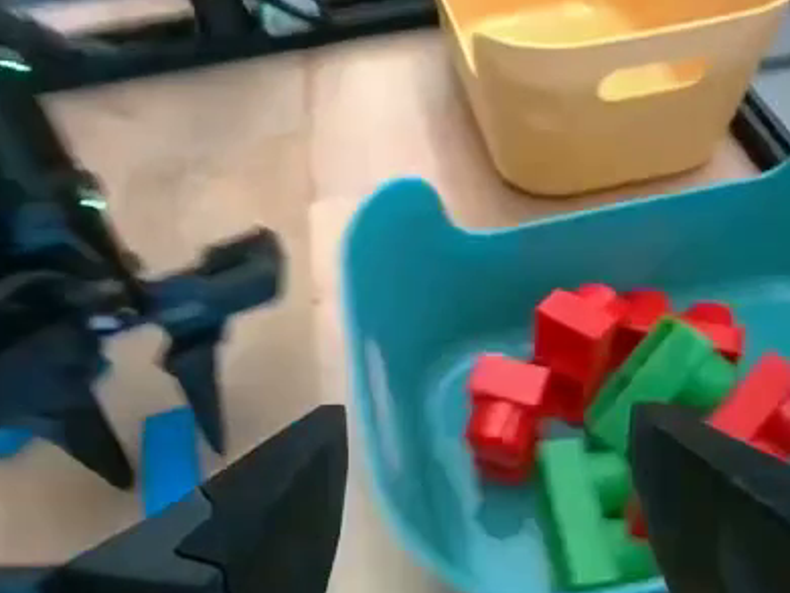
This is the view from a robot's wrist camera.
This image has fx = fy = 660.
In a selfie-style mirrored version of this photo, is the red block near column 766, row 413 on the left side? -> Yes.
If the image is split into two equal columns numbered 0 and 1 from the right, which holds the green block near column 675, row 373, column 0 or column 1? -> Column 0.
